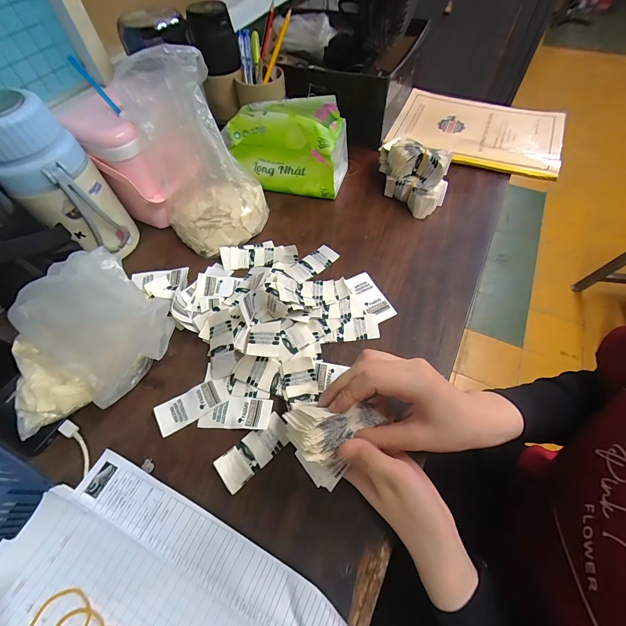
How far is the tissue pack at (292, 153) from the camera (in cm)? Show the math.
Endpoints: (223, 140), (347, 140)
True size: about 20.5 cm
Apparent size = 347 - 223 = 124 px
Focal length: about 310 px
Depth = focal length * true size / apparent size = 310 * 20.5 / 124 = 51.2 cm
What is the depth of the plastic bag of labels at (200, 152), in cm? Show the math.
Endpoints: (145, 48), (235, 246)
True size: about 28.3 cm
Apparent size = sqrt((235 - 145)^2 + (246 - 48)^2) = 217 px
Depth = focal length * true size / apparent size = 310 * 28.3 / 217 = 40.4 cm
